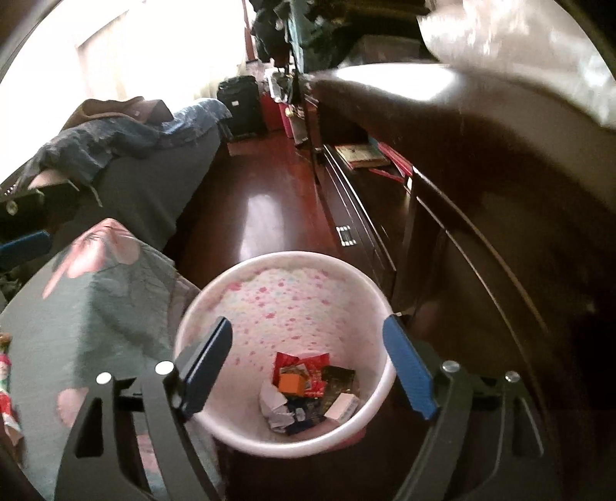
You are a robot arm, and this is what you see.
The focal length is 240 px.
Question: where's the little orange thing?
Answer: in the white bin

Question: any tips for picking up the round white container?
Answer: grip it by the rim and keep it upright so nothing inside spills out.

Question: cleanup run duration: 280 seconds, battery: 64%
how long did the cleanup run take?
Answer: the cleanup run took 280 seconds.

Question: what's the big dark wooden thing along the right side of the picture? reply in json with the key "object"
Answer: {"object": "cabinet"}

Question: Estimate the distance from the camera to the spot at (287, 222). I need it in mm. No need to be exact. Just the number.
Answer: 1147

